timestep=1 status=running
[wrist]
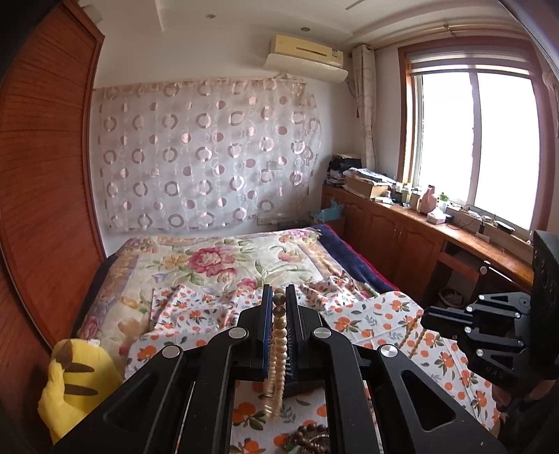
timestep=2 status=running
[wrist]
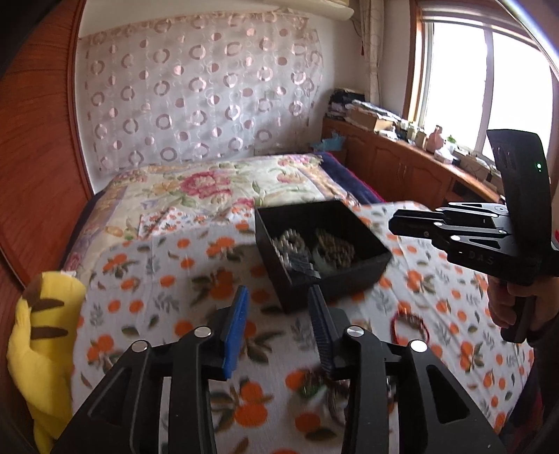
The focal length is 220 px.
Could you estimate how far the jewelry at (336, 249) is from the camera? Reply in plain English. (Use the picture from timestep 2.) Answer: The depth is 0.9 feet.
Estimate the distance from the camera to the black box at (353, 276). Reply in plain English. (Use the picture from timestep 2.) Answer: Around 0.7 feet.
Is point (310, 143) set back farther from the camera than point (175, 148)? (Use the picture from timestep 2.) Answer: yes
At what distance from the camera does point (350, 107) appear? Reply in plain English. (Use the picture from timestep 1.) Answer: 6.8 feet from the camera.
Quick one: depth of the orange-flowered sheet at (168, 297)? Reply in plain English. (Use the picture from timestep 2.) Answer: The camera is 0.7 feet from the orange-flowered sheet at (168, 297).
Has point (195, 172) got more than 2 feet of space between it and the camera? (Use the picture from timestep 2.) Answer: yes
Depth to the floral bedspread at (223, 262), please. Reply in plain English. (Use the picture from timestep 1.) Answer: Roughly 3.8 feet.
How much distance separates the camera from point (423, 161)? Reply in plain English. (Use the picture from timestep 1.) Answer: About 5.3 feet.
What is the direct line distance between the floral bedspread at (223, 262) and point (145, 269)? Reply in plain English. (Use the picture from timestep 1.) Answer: Approximately 1.4 feet.
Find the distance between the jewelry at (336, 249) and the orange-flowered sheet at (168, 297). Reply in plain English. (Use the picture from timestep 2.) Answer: Just about 0.7 feet.
